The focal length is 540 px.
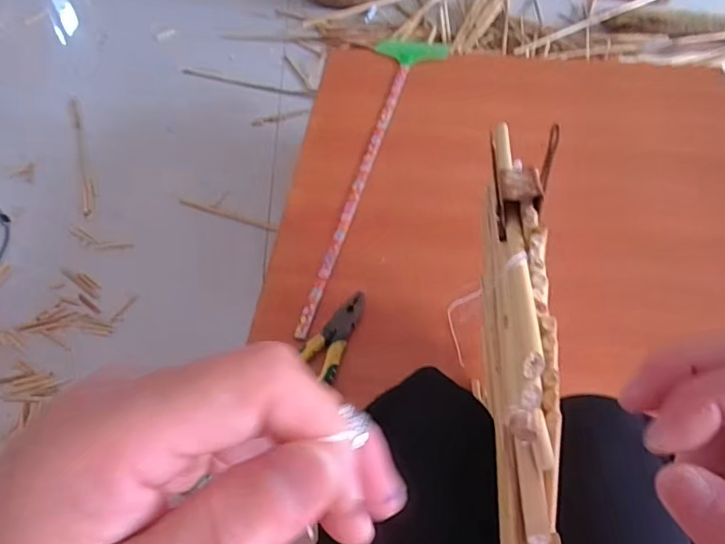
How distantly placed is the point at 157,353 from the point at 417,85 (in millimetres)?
687

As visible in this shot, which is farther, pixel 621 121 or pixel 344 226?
pixel 621 121

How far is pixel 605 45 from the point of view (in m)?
1.317

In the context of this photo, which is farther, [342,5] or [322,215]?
[342,5]

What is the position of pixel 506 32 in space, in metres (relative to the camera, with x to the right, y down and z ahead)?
(0.372, -0.618, 1.395)

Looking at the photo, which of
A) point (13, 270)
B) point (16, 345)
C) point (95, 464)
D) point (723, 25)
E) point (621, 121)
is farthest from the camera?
point (723, 25)

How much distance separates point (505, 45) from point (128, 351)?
1.147m

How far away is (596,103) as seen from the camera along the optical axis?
0.878m

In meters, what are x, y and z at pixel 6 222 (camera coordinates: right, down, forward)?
(-0.740, -0.103, 1.116)

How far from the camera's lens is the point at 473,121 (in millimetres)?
1013

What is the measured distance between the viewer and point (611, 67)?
0.856m

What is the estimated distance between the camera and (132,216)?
105.3 cm

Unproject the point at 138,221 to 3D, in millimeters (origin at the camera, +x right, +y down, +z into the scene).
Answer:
(-436, -98, 1045)

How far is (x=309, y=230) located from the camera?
2.477 feet

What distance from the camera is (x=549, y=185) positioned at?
97.6 cm

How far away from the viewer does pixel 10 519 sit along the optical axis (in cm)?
10.6

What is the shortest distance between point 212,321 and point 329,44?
2.684ft

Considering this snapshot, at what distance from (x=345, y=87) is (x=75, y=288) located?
62.4cm

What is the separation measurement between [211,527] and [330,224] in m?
0.660

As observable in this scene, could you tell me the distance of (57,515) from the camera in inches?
4.21

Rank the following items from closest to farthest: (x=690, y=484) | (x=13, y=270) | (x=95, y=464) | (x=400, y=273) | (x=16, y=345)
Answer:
(x=95, y=464) < (x=690, y=484) < (x=400, y=273) < (x=16, y=345) < (x=13, y=270)

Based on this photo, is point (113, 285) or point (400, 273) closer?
point (400, 273)
